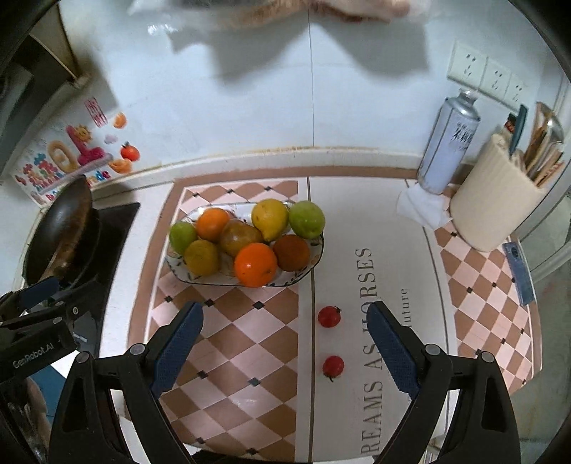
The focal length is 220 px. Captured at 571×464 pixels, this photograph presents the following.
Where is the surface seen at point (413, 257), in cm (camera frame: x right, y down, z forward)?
(22.9, 2.7, 34.2)

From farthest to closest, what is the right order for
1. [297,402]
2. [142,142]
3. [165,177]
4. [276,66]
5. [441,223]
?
[165,177]
[142,142]
[441,223]
[276,66]
[297,402]

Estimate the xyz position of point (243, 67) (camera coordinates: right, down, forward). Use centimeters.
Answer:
(-6.9, -29.6, 28.1)

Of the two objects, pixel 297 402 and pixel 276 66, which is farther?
pixel 276 66

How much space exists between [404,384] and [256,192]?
42.9cm

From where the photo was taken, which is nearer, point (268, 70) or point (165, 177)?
point (268, 70)

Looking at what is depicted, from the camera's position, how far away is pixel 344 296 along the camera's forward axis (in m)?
0.325

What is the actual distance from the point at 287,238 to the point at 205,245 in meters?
0.127

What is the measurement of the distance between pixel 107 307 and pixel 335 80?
63.0 centimetres

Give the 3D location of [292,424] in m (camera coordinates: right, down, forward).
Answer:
(0.012, 0.258, 0.234)

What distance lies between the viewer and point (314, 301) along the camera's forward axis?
326 millimetres

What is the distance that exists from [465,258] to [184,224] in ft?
1.757

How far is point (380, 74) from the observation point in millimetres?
275

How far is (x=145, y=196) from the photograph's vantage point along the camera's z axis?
492 mm

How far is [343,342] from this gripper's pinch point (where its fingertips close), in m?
0.212

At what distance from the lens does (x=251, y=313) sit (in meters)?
0.325

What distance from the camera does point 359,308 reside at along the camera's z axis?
0.312 metres

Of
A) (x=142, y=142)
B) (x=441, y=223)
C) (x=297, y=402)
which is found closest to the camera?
(x=297, y=402)

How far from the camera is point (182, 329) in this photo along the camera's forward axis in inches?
3.39

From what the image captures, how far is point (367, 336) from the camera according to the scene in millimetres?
289

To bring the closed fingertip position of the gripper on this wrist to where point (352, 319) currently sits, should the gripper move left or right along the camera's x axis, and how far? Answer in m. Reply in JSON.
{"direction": "right", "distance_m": 0.102}

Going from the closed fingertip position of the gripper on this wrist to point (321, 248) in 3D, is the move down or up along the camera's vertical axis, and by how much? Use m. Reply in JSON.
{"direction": "up", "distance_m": 0.027}

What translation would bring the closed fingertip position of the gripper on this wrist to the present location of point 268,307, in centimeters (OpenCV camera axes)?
(-2.5, 6.4, 19.9)

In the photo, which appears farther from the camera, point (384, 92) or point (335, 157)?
point (335, 157)

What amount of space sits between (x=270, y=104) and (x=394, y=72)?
0.789 ft

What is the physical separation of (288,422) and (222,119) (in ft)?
1.758

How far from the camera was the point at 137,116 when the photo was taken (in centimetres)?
33.7
